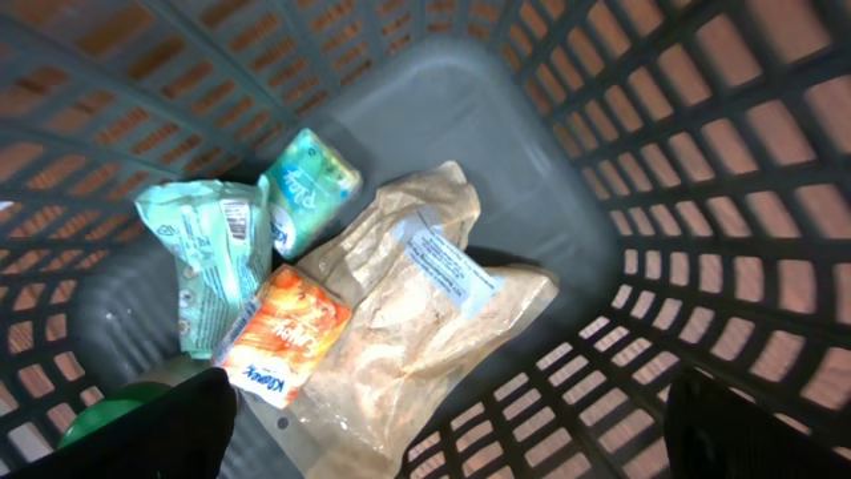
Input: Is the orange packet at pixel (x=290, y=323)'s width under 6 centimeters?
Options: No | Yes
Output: No
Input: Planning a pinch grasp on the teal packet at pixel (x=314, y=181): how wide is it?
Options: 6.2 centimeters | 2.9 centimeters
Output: 6.2 centimeters
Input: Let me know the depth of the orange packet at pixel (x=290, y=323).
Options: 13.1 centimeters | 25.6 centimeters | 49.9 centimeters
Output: 25.6 centimeters
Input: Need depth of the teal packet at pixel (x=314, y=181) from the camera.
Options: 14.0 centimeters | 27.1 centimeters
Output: 27.1 centimeters
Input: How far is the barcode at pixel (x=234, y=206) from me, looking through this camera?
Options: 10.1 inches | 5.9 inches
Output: 10.1 inches
